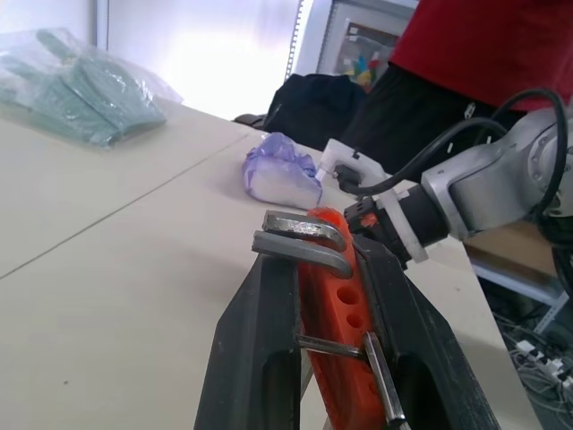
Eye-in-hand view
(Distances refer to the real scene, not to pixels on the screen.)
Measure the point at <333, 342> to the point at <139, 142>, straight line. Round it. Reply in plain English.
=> Somewhere around 50cm.
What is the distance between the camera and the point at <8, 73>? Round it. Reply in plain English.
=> Its depth is about 46cm.
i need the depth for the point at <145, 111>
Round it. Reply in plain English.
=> The camera is 53cm from the point at <145, 111>.
